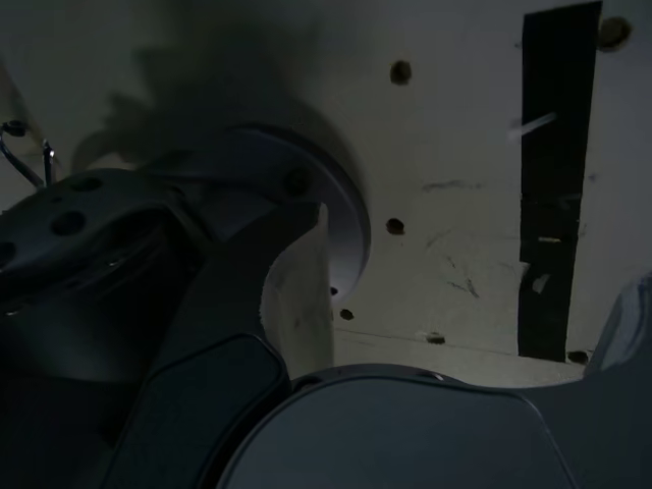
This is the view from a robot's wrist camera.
1. Find how much deeper the point at (395, 63) is than the point at (198, 346) in this image. Measure in centimetres. Answer in JSON.
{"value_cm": 7.4}
2. Find how much deeper the point at (102, 160) is than the point at (558, 261) in this image. Measure in centimetres. Answer in JSON.
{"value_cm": 8.2}
3. Find how much deeper the point at (173, 114) is than the point at (163, 444) in this image. Measure in centimetres. Answer in JSON.
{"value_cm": 14.3}
